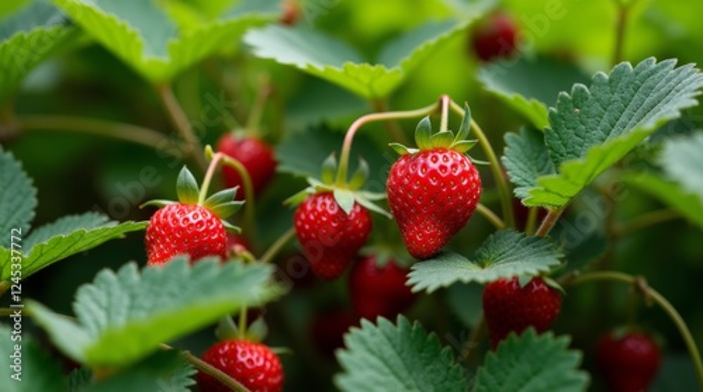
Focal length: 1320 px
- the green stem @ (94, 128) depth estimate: 52 cm
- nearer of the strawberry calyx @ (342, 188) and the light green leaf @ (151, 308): The light green leaf
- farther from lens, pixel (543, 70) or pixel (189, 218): Pixel (543, 70)
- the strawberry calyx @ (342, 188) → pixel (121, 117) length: 22 cm
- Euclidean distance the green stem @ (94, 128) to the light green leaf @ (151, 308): 21 cm
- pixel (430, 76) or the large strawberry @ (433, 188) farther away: Pixel (430, 76)
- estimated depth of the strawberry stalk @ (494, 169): 40 cm
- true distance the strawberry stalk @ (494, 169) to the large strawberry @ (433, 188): 3 cm
